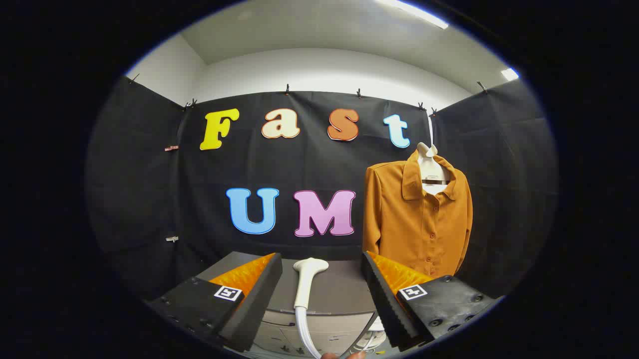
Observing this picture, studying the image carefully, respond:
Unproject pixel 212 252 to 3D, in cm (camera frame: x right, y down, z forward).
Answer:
(-70.4, 48.1, 78.2)

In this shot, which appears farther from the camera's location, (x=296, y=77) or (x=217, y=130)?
(x=296, y=77)

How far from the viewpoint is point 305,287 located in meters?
0.367

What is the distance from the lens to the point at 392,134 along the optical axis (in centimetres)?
101.4

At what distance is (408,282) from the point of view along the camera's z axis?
0.078m

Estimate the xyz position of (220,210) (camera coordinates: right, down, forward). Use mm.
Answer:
(-599, 161, 812)

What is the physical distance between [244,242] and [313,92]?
1.194 metres

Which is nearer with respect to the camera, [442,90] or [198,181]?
[198,181]

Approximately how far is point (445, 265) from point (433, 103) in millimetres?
1519

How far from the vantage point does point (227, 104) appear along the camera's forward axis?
838 mm

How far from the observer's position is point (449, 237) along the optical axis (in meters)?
0.400

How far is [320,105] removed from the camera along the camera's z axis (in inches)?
37.62

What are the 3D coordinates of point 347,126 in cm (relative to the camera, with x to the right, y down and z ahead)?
(15.5, -44.2, 98.1)

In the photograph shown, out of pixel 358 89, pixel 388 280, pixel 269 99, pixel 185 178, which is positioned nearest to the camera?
pixel 388 280

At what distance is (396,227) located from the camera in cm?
41.3

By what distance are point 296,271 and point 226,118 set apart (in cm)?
104.7

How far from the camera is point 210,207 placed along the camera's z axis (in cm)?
79.8

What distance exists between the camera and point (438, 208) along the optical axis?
408 millimetres

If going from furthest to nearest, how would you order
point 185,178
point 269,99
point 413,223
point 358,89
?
point 358,89 → point 269,99 → point 185,178 → point 413,223

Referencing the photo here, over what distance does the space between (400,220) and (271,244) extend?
748 mm

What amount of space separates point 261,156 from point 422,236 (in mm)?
886

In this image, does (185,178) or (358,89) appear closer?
(185,178)

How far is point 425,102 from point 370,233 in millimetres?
1477
